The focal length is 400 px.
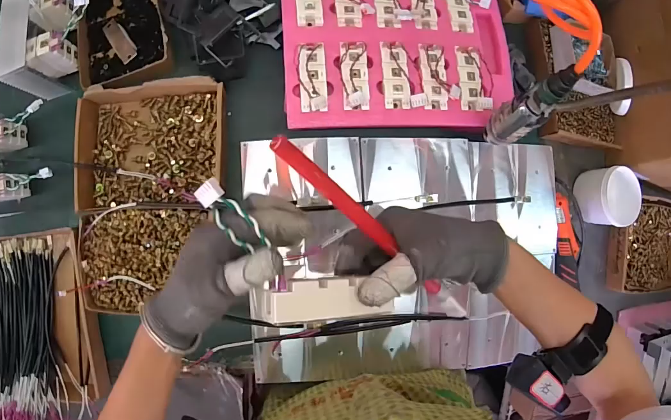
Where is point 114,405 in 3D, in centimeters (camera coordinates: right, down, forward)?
(-17.8, 15.8, 25.5)

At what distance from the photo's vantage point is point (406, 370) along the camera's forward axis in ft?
1.663

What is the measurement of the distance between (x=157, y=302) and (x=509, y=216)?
472 mm

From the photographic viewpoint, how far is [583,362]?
0.270m

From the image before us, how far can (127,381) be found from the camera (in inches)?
10.14

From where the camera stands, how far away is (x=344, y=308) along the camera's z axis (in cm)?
26.7

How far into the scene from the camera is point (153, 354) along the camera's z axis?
0.266 meters

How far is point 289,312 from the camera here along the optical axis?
0.249 meters

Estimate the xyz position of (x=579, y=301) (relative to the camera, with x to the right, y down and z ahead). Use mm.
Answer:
(210, 70, 282)

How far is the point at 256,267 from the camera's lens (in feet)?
0.803

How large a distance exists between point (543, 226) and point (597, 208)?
150 mm

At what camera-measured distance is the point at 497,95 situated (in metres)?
0.496

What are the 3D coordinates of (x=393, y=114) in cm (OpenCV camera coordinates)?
(7.8, -12.5, 50.5)

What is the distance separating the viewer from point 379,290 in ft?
0.870

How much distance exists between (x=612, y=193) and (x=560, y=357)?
0.376 m

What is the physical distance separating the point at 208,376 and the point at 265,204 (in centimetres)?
38.6
